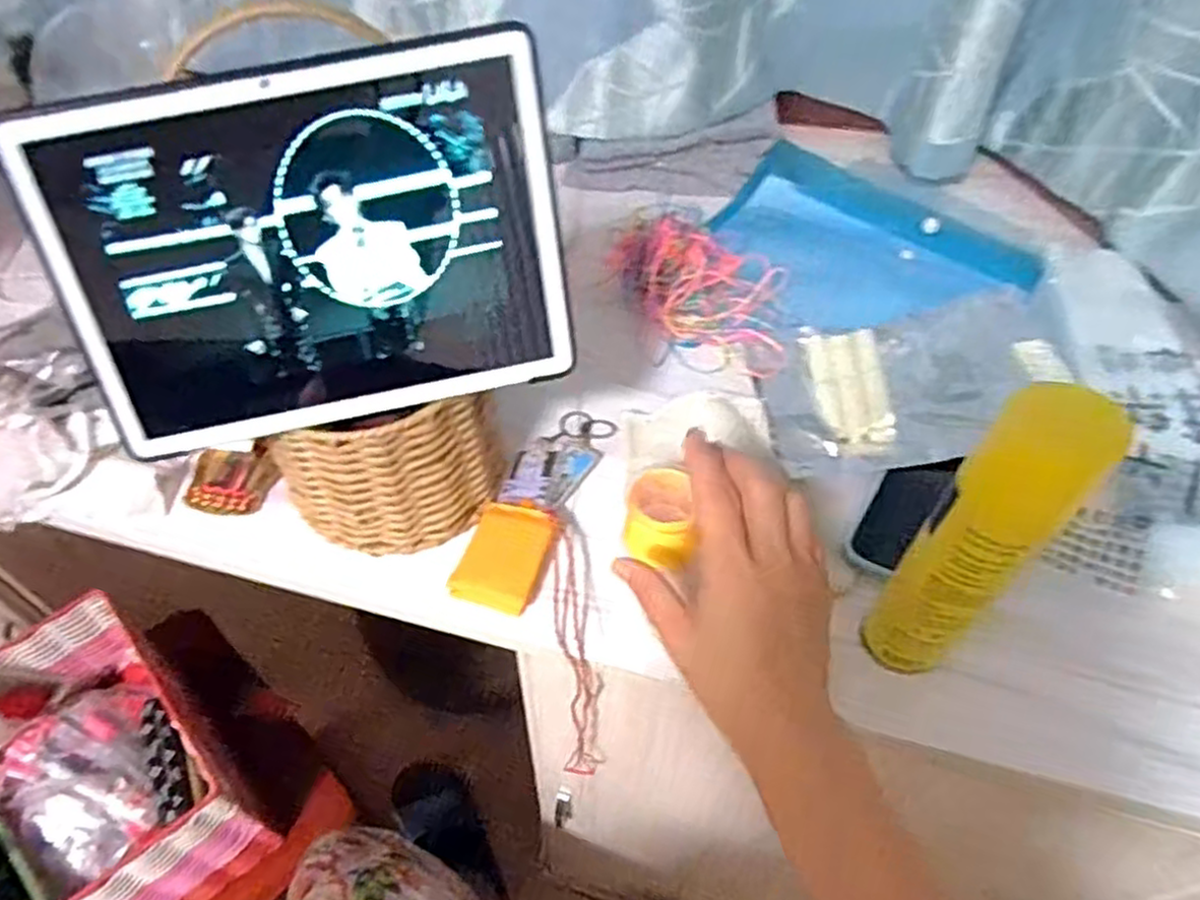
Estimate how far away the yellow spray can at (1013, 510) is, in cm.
34.1
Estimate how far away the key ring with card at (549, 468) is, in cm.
50.7
